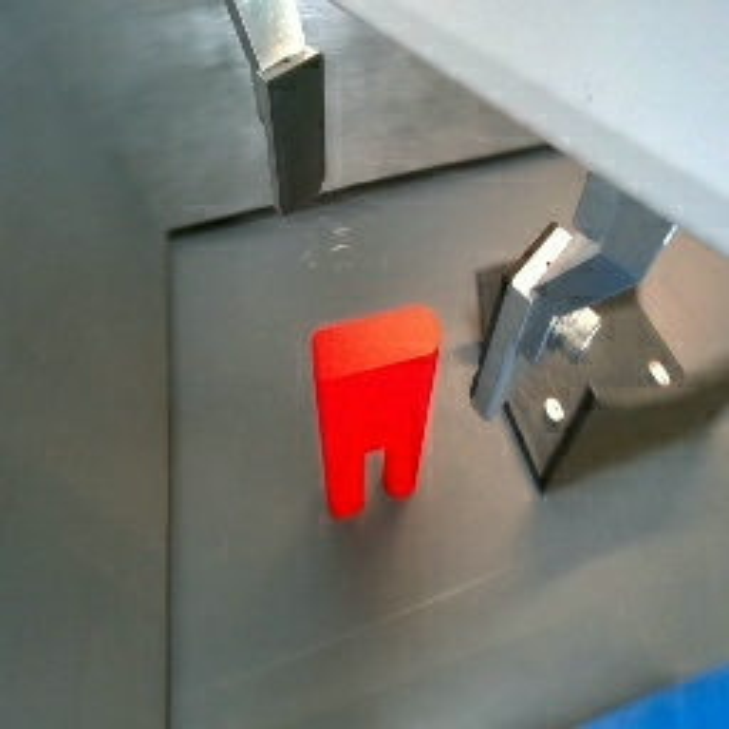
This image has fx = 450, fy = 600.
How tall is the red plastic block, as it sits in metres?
Approx. 0.101 m
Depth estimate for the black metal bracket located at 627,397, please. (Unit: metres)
Approx. 0.211 m
